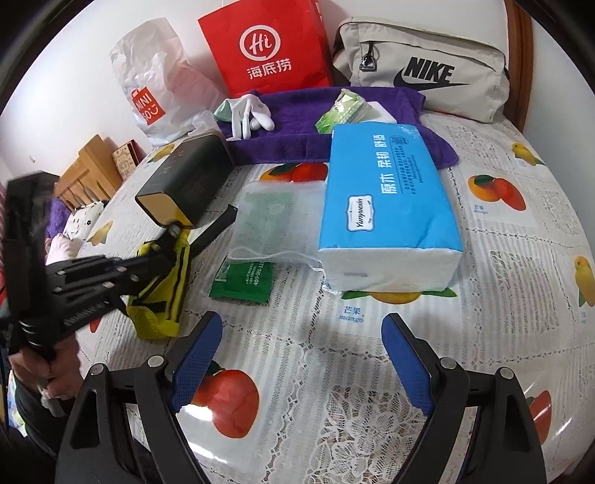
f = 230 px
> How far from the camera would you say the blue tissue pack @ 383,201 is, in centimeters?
About 13 cm.
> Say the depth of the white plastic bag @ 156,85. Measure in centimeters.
About 31 cm.
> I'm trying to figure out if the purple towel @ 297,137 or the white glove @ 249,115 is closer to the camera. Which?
The purple towel.
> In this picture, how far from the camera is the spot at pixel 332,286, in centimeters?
About 16 cm.
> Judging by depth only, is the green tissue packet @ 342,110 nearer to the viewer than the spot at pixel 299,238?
No.
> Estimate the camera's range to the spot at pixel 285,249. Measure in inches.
About 8 in.
